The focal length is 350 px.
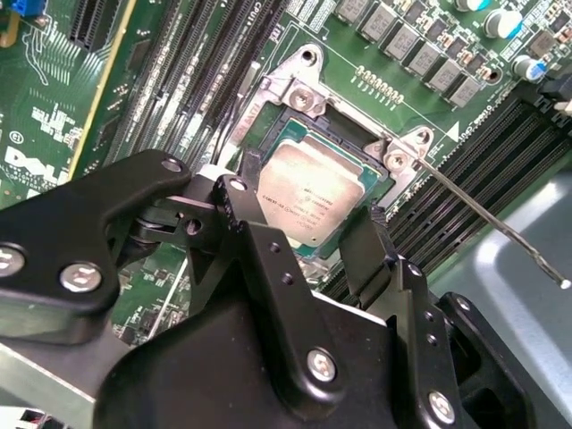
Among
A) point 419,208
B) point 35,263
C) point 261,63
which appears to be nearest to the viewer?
point 35,263

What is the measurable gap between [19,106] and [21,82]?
10mm

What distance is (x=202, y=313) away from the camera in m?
0.071

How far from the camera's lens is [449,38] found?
0.122 m

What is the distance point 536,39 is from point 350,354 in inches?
4.96

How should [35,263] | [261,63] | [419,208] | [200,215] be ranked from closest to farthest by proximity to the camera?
[35,263]
[200,215]
[261,63]
[419,208]

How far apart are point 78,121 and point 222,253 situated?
8.9 cm

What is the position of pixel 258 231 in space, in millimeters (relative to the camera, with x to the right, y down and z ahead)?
(-7, 5, 89)

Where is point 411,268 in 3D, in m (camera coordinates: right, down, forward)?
(0.043, 0.019, 0.119)

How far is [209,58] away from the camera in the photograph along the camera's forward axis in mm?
125

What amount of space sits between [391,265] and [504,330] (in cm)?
6.6

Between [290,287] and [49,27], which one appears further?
[49,27]

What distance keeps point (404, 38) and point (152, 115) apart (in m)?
0.095

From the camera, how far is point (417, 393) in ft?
0.222

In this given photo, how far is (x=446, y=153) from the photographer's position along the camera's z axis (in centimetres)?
14.7

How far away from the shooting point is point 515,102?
5.21 inches

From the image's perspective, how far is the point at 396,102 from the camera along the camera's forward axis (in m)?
0.135

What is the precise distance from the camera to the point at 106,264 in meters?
0.064

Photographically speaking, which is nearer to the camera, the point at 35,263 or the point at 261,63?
the point at 35,263

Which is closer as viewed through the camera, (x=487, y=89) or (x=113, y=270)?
(x=113, y=270)

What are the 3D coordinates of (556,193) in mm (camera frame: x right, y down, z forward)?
(120, -9, 155)

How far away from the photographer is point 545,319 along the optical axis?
13.6 cm
